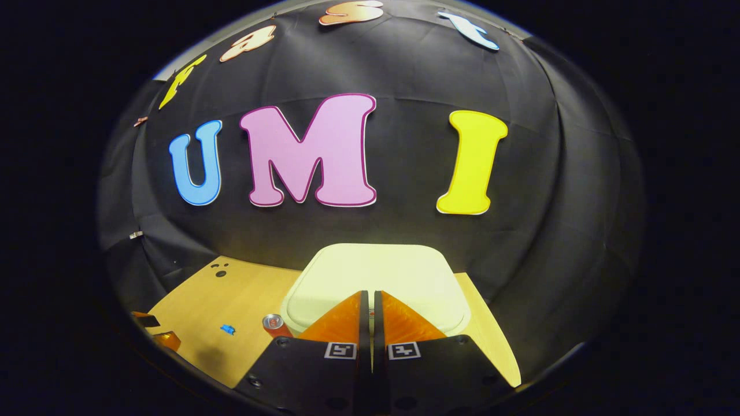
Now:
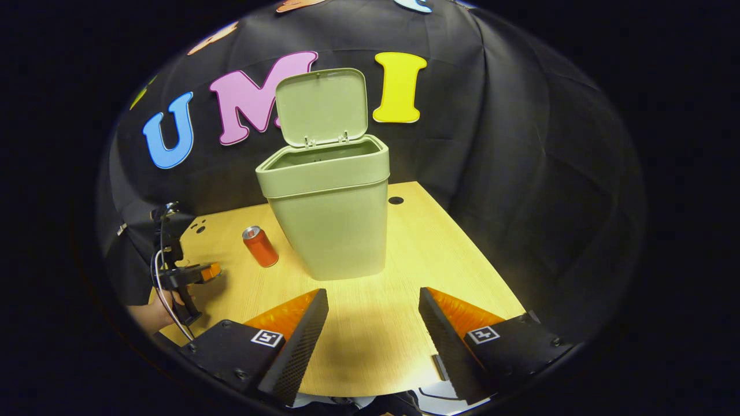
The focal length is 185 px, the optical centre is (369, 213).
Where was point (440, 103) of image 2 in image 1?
[512, 184]
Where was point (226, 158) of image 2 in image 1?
[256, 217]
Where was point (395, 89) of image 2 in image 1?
[468, 169]
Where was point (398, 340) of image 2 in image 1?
out of view
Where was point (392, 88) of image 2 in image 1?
[465, 167]
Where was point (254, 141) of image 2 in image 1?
[289, 209]
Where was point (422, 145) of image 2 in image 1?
[484, 236]
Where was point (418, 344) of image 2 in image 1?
out of view
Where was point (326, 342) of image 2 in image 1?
out of view
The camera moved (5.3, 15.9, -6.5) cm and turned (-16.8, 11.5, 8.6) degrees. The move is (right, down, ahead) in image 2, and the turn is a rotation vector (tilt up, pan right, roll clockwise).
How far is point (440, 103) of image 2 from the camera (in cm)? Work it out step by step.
In image 1: (512, 184)
Lens distortion: too large to triangulate
Estimated depth ≈ 47.2 cm
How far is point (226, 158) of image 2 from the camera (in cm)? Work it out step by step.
In image 1: (256, 217)
Lens distortion: too large to triangulate
Estimated depth ≈ 47.0 cm
